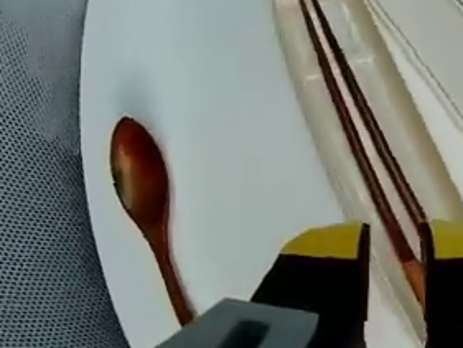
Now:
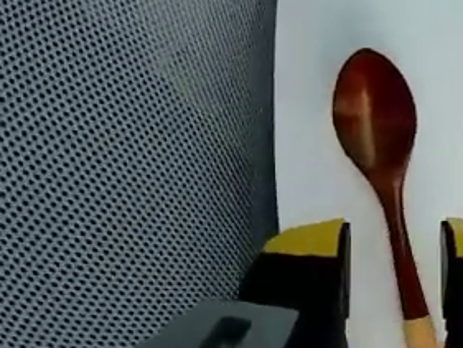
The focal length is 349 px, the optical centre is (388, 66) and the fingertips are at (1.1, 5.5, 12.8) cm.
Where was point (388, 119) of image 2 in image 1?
[145, 182]
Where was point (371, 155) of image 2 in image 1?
[136, 216]
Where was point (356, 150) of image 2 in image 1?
[128, 209]
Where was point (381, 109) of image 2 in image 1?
[139, 173]
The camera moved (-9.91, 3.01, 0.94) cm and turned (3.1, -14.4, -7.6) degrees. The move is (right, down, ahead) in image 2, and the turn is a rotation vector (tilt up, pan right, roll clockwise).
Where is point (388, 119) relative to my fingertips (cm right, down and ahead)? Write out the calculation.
In image 1: (145, 182)
Lens distortion: too large to triangulate
Estimated depth ≈ 16.4 cm
Right of the camera = (x - centre x) * depth / focal length = (388 - 388) * 16.4 / 349 = 0.0 cm
Down from the camera = (y - centre y) * depth / focal length = (119 - 66) * 16.4 / 349 = 2.5 cm
From the fingertips = (right, down, depth) - fingertips = (0.0, 2.5, 16.4) - (1.1, 5.5, 12.8) = (-1.1, -3.0, 3.6) cm
Between the fingers? no
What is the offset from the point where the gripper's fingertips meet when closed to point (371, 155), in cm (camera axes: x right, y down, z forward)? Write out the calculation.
In image 1: (136, 216)
Lens distortion: too large to triangulate
Estimated depth ≈ 15.8 cm
Right of the camera = (x - centre x) * depth / focal length = (371 - 388) * 15.8 / 349 = -0.8 cm
Down from the camera = (y - centre y) * depth / focal length = (155 - 66) * 15.8 / 349 = 4.0 cm
From the fingertips = (right, down, depth) - fingertips = (-0.8, 4.0, 15.8) - (1.1, 5.5, 12.8) = (-1.9, -1.5, 3.0) cm
Between the fingers? no
